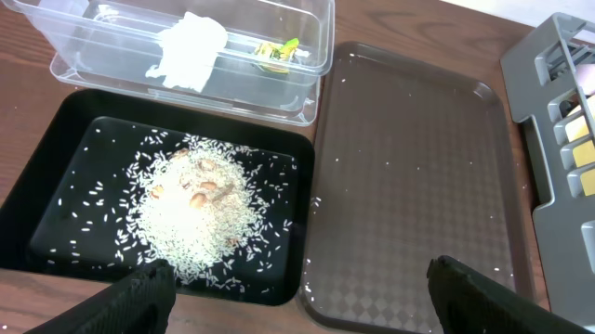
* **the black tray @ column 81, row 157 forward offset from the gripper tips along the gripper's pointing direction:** 22.5 cm
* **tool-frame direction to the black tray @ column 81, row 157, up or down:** down
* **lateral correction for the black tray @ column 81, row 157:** 23.7 cm left
